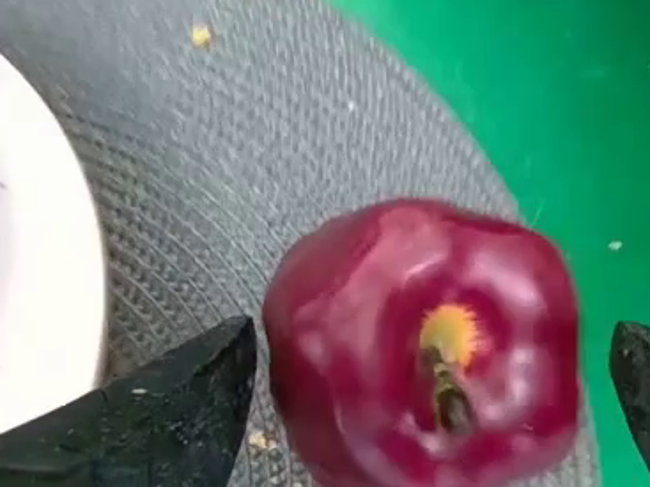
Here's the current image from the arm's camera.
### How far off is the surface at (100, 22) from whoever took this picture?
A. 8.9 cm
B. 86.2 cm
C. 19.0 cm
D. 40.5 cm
C. 19.0 cm

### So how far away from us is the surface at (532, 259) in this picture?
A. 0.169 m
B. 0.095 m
B. 0.095 m

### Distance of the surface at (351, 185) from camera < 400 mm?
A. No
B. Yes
B. Yes

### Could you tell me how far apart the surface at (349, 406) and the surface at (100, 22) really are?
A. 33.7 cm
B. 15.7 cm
B. 15.7 cm

